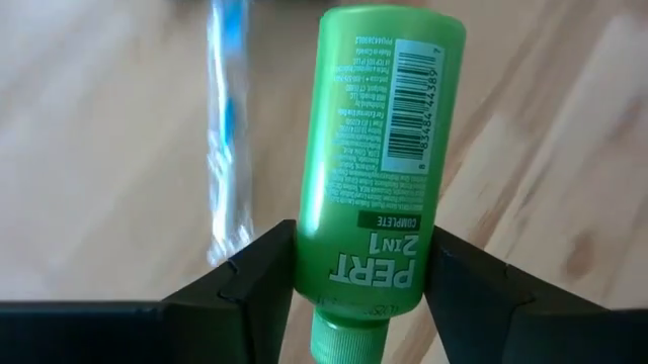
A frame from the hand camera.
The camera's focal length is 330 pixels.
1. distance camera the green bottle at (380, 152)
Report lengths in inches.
It's about 3.2in away.
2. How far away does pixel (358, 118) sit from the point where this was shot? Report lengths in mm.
Looks like 81mm.
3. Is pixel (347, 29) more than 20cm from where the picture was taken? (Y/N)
N
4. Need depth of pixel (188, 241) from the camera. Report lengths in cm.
About 20.8cm.
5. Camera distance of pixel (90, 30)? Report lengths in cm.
Its depth is about 21.9cm.
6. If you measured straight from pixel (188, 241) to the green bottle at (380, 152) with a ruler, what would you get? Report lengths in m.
I'd say 0.168m.
